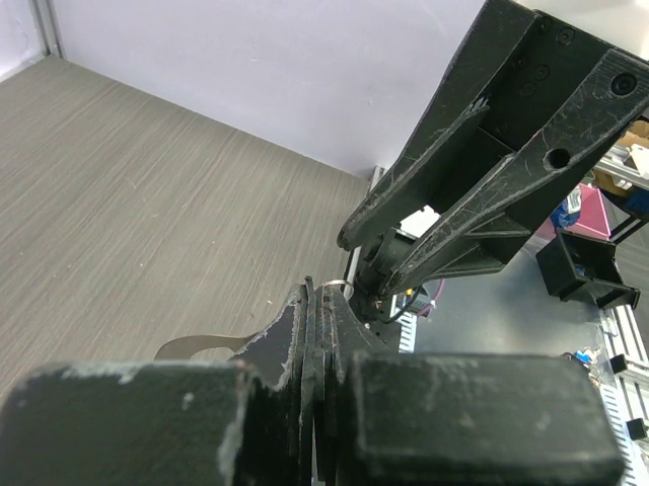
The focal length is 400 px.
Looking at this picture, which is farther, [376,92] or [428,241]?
[376,92]

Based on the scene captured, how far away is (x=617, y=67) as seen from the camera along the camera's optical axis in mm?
142

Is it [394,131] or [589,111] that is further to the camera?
[394,131]

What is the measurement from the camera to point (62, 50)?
2.682ft

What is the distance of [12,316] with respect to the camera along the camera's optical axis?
1.596 ft

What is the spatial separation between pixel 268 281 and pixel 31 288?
12.31 inches

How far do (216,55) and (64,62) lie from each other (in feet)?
1.083

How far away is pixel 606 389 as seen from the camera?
0.032 meters

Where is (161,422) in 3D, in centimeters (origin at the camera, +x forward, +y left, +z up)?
(3.0, 1.2, -1.4)

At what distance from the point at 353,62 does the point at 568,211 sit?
0.520 m

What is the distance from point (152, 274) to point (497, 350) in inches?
21.94

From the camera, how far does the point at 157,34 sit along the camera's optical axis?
752 millimetres

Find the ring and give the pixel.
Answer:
(340,282)

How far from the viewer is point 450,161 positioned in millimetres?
191

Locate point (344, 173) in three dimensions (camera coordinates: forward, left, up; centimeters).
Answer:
(83.1, -3.9, 14.9)

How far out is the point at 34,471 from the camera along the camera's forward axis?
0.028 metres

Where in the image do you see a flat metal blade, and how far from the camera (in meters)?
(198, 348), 0.526 meters

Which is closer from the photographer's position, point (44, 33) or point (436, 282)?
point (436, 282)

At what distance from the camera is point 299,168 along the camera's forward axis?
80.4 cm
